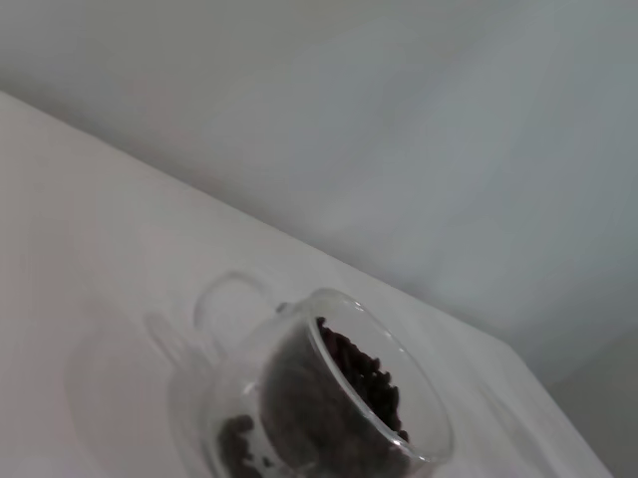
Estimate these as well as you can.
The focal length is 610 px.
1. From this vantage point, how far off is point (568, 346)?
108.1 centimeters
2. From the camera, how far is point (257, 278)?
44.1 centimeters
3. Figure out whether point (471, 199) or point (91, 111) is nearer the camera.
point (91, 111)
4. how far point (257, 278) from point (577, 102)
38.2 centimeters
5. Is point (577, 102) nearer the camera than point (319, 291), or is it the reverse?
point (319, 291)
6. Compute the norm of the vector from point (568, 346) to point (319, 291).
75.0 centimeters
7. what's the real distance point (91, 111) to point (588, 65)
44.5 centimeters
